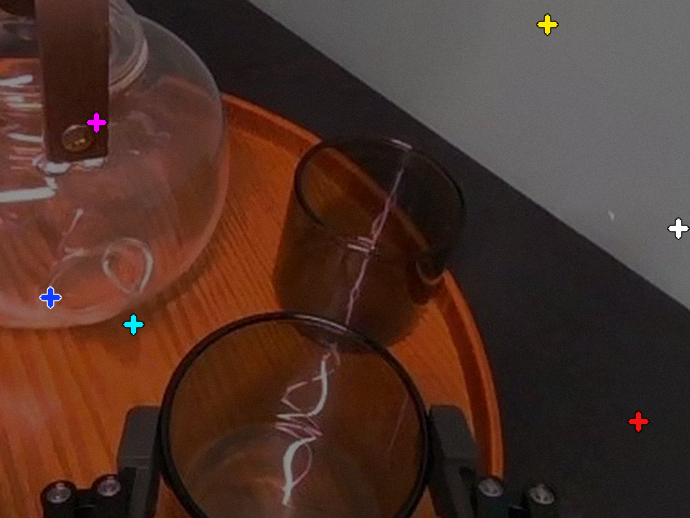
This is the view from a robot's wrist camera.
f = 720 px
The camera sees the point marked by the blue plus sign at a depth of 23.4 cm.
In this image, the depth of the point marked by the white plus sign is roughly 35.1 cm.
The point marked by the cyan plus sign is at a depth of 27.6 cm.
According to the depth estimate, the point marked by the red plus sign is 30.2 cm from the camera.
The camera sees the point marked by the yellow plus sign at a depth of 34.9 cm.
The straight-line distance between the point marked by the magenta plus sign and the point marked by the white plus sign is 27.3 cm.
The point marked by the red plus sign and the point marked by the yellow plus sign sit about 18.5 cm from each other.
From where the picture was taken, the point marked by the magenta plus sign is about 20.2 cm away.
